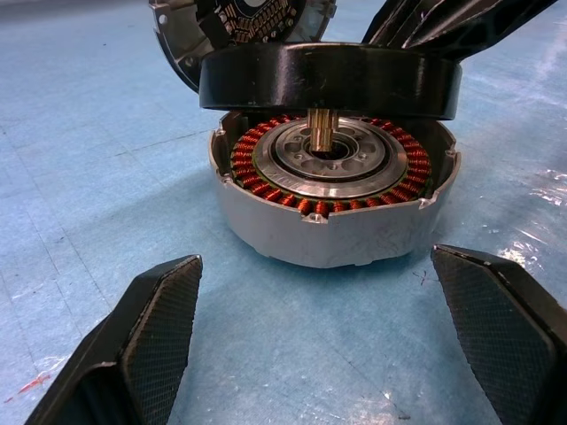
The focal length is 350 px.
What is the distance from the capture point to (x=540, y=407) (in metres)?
0.061

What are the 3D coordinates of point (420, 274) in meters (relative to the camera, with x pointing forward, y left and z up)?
(0.124, -0.048, -0.021)

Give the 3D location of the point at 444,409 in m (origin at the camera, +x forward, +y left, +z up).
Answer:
(0.092, -0.042, -0.052)

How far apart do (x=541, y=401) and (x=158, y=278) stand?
0.080 m

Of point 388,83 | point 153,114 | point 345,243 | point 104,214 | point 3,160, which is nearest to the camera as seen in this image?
point 388,83

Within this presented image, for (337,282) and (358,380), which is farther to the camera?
(337,282)

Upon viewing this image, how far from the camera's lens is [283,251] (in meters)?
0.115

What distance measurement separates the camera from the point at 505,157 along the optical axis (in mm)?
179

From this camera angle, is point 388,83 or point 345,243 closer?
point 388,83

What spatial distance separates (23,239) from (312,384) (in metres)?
0.128

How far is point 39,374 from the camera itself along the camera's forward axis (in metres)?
0.102

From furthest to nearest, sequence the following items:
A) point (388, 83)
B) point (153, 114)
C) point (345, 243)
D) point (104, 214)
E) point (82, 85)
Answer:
point (82, 85)
point (153, 114)
point (104, 214)
point (345, 243)
point (388, 83)

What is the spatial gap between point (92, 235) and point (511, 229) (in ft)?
0.562

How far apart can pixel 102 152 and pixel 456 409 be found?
19.2 cm

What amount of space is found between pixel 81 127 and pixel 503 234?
228mm

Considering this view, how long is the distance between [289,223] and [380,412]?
5.7 cm

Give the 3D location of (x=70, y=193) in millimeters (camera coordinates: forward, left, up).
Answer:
(162, 101, 10)

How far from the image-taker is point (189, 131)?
0.200 meters

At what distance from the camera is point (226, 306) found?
0.117m

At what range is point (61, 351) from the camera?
0.351 feet

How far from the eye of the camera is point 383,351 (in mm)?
104

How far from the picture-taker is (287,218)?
10.5 cm

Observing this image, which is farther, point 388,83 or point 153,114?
point 153,114
